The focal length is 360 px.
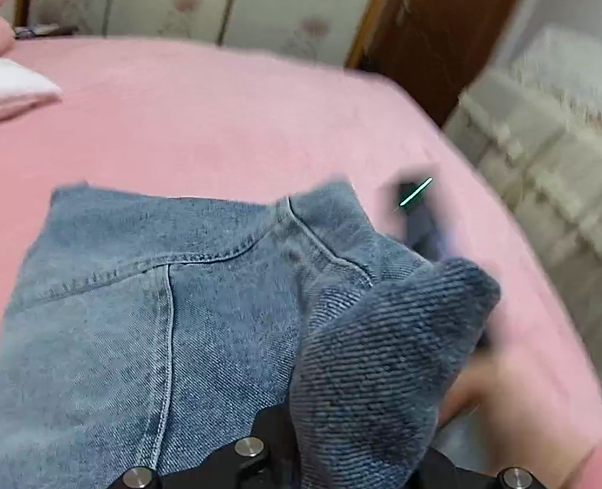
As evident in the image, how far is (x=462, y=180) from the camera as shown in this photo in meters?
0.64

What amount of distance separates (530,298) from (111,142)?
0.60m

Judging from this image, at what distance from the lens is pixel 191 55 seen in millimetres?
817

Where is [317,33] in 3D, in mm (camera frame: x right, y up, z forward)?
(67, 1114, 1668)

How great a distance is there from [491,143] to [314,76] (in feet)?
2.38

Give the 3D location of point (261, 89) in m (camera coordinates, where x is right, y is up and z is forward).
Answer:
(-0.085, 0.328, 0.711)

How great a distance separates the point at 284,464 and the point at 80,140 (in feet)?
1.62

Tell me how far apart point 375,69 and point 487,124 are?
118.1cm

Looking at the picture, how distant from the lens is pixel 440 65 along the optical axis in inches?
81.78

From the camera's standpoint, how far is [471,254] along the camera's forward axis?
1.449 feet

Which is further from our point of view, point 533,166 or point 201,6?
point 201,6

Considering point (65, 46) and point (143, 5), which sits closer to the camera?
point (65, 46)

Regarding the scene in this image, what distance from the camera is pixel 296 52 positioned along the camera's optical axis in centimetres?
174.0

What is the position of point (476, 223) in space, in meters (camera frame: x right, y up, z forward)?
(0.273, 0.039, 0.520)

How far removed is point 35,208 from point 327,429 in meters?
0.38

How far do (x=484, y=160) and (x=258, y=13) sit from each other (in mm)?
1285

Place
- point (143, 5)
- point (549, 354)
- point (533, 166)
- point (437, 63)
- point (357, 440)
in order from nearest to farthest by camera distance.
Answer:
point (357, 440) < point (549, 354) < point (533, 166) < point (143, 5) < point (437, 63)

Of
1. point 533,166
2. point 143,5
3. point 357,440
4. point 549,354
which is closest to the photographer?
point 357,440

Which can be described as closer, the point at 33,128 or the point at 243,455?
the point at 243,455

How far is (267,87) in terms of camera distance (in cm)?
73.3

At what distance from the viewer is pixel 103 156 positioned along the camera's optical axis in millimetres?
401

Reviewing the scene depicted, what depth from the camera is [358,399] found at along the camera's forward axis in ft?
0.21

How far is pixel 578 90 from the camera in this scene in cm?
89.9
